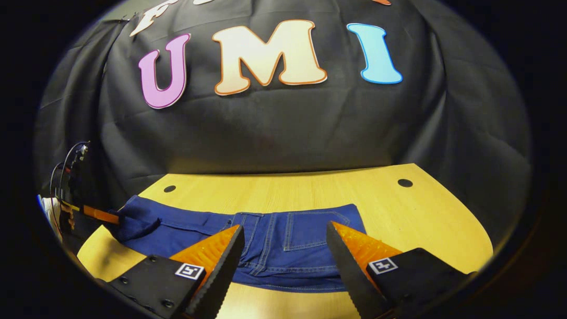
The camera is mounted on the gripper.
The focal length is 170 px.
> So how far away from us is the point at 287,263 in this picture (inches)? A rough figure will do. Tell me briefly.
From the lens, the point at 287,263 is about 9 inches away.
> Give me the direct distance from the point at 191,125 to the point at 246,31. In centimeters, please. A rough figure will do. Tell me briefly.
Measured in 3D, the distance from the point at 191,125 to the point at 246,31 is 46 centimeters.
